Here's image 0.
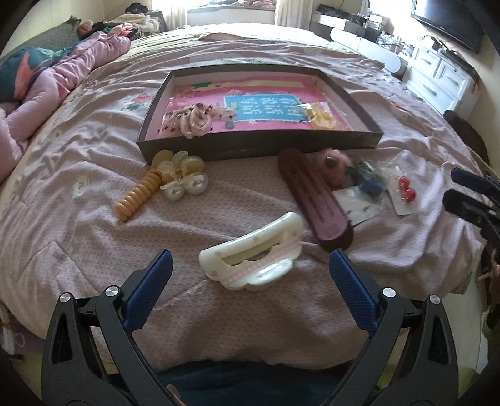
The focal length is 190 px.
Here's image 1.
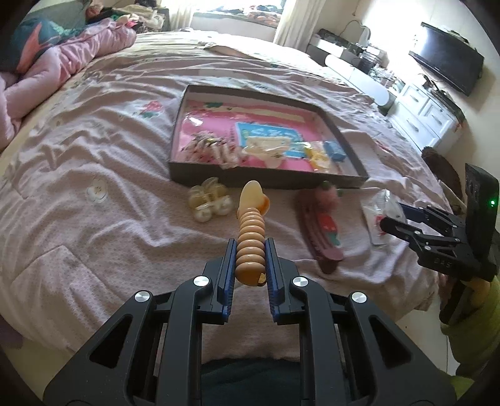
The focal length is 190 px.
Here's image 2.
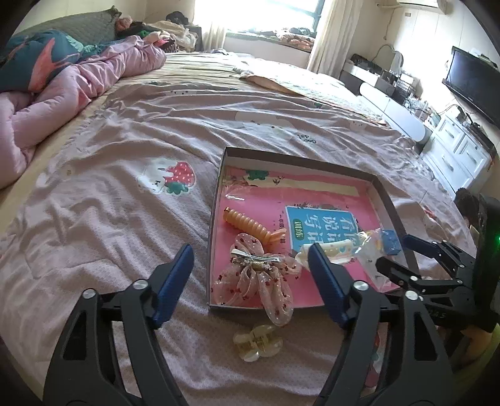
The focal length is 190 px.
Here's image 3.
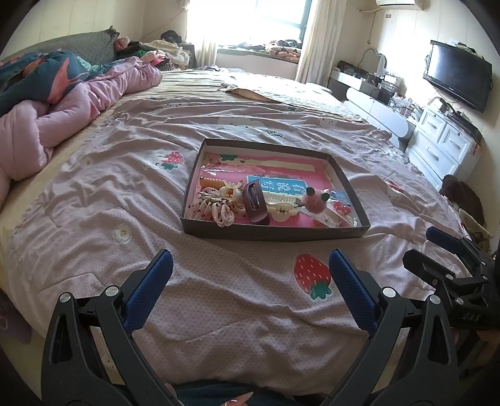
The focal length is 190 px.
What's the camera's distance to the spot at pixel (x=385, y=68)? ~152.6 centimetres
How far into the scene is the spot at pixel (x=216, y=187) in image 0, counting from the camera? ~17.7 centimetres
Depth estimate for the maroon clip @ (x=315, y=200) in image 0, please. ~16.0 centimetres
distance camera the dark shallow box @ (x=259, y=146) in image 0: ~19.4 centimetres
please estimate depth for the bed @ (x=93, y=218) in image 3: ~23.4 centimetres
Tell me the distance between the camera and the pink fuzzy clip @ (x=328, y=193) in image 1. ~23.6 centimetres
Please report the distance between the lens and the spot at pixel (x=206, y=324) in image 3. ~17.6 centimetres
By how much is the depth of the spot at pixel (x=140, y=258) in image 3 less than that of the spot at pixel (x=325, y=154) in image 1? 9.7 centimetres
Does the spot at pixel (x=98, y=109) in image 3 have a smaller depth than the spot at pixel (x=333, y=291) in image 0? no
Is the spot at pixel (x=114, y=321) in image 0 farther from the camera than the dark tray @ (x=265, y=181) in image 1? no
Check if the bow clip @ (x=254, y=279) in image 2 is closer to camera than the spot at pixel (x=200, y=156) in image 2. yes
